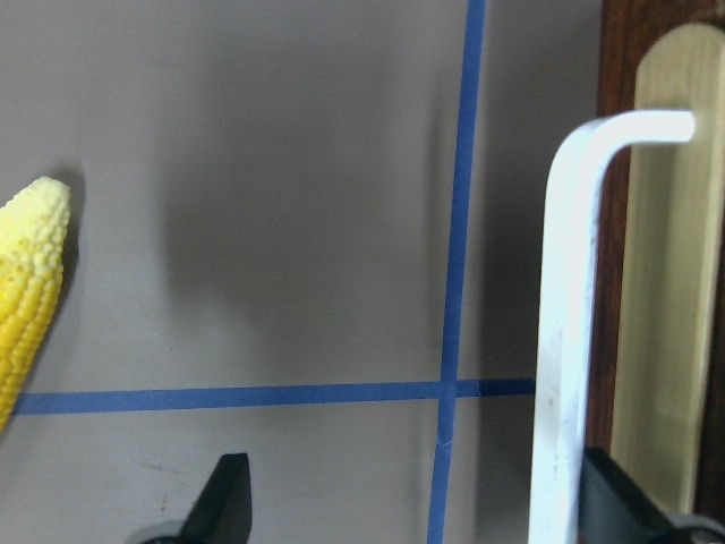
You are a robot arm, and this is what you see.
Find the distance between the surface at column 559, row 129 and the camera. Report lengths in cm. 29.0 cm.
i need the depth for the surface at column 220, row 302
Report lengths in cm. 25.4 cm.
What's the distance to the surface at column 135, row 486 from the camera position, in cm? 25.5 cm.
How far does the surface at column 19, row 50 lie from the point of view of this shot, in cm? 21.8 cm.
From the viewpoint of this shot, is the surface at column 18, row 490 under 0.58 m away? Yes.
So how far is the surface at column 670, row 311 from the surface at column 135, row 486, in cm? 24.4 cm.
